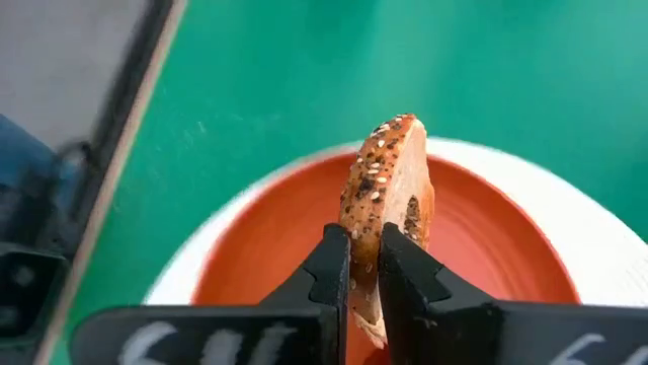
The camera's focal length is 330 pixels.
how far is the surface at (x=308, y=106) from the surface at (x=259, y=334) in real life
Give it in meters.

Around 0.203 meters.

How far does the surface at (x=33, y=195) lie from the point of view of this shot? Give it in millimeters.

The surface at (x=33, y=195) sits about 158 millimeters away.

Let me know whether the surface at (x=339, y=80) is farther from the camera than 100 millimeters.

yes

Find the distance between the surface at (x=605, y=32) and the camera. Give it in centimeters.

It's roughly 27.7 centimeters from the lens.

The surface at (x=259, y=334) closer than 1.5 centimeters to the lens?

no

